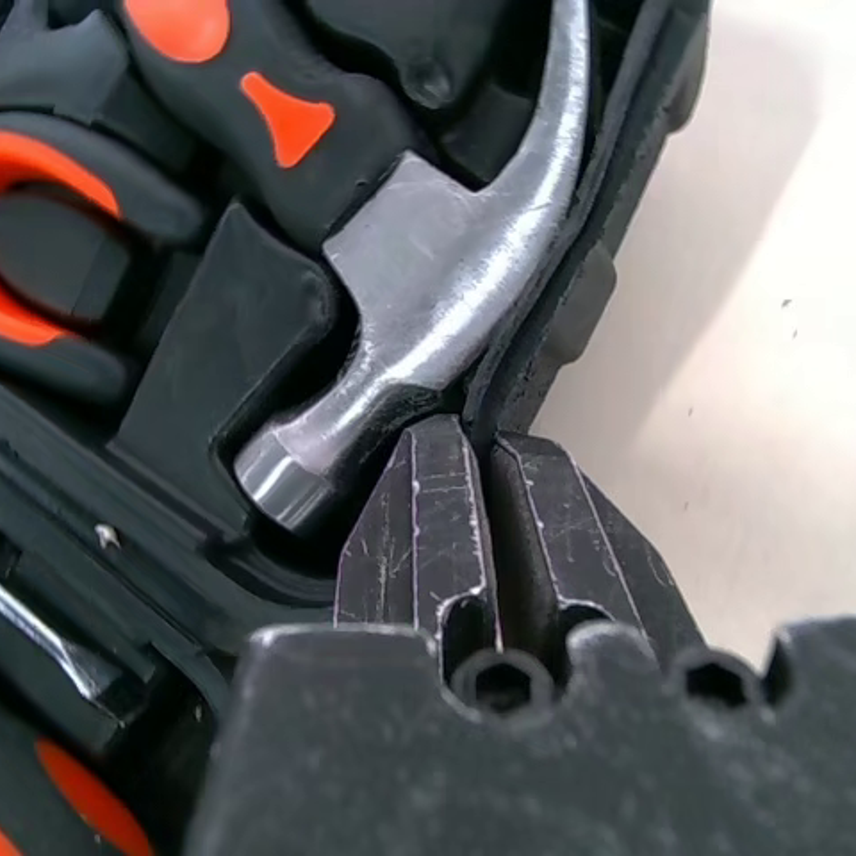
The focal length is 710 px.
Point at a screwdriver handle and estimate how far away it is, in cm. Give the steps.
Position in the image: (312, 132)
Edges: (205, 139), (307, 42)
Apparent span = sqrt((307 - 205)^2 + (139 - 42)^2) = 141 px
Real span ≈ 2.6 cm
Depth = focal length * real span / apparent span = 710 * 2.6 / 141 = 13.1 cm
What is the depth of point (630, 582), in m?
0.066
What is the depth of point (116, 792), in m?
0.130
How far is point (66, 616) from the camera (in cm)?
13.3
